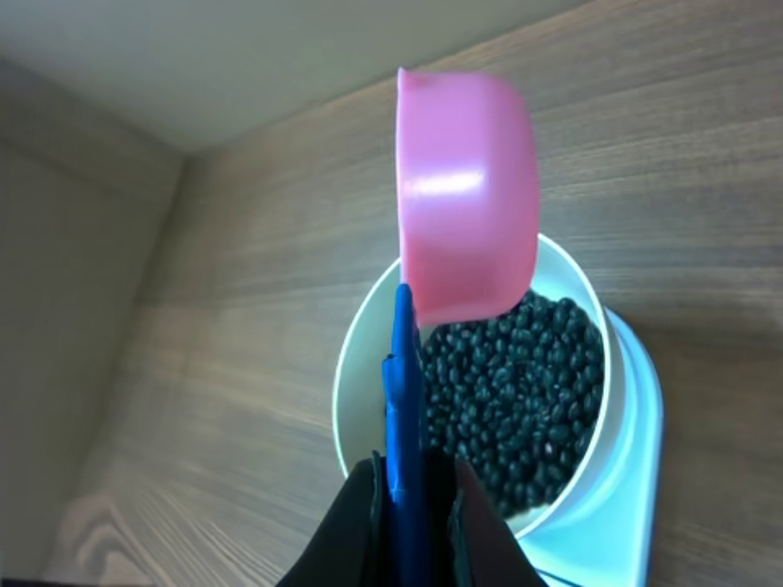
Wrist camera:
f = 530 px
**Question:** If you stood in front of the camera looking at it, would the scale at (589, 553) be on your left?
**Answer:** Yes

**Question:** Would the part of the scale at (589, 553) be in the half of this photo touching the neighbouring image if the neighbour went on the right?
**Answer:** Yes

